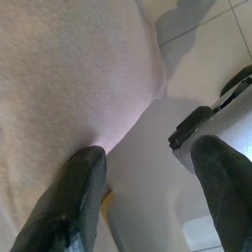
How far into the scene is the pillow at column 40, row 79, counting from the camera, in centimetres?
Approximately 8.7 centimetres

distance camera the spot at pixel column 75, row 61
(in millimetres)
Approximately 93 millimetres

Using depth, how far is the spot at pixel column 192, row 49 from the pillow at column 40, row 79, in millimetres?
Approximately 558 millimetres

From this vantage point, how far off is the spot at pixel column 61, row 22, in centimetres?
Approximately 9.0 centimetres

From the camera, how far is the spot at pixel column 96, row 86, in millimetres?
Approximately 104 millimetres

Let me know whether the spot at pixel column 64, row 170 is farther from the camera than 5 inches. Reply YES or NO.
NO

